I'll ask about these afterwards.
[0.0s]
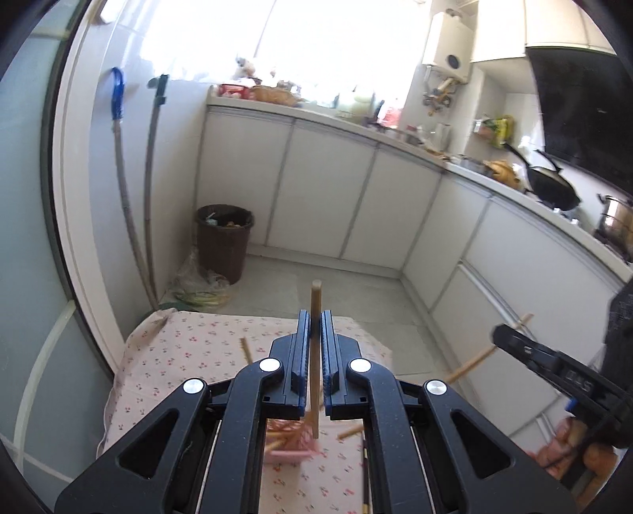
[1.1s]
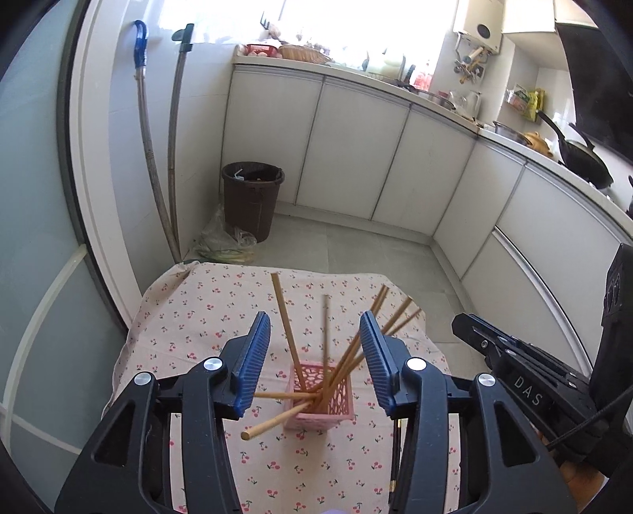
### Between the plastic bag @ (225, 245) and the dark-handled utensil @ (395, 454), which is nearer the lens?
The dark-handled utensil

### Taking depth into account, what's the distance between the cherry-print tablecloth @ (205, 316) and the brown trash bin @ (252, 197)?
0.583 m

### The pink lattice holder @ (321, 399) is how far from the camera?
0.285 m

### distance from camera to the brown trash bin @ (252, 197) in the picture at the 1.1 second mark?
0.885 m

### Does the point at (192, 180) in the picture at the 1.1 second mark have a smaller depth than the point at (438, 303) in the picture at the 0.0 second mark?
Yes

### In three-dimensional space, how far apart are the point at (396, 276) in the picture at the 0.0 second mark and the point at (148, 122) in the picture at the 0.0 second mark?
1.466 m

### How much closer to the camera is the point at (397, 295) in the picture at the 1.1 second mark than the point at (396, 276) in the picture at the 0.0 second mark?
0.898 m

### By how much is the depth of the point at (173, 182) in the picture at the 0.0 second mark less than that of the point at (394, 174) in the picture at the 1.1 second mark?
0.321 m

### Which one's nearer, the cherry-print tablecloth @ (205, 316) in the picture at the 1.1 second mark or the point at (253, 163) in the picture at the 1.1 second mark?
The cherry-print tablecloth @ (205, 316) in the picture at the 1.1 second mark

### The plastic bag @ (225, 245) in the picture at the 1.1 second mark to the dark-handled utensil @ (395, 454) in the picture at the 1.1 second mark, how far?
0.884 m

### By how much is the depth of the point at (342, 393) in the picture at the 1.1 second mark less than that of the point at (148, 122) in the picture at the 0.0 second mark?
0.194 m

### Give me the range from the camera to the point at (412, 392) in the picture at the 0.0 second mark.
0.070 m

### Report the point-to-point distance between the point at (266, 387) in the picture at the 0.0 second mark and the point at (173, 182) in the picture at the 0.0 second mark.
0.951 m

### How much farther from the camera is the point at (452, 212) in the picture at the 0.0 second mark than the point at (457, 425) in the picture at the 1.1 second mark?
0.726 m

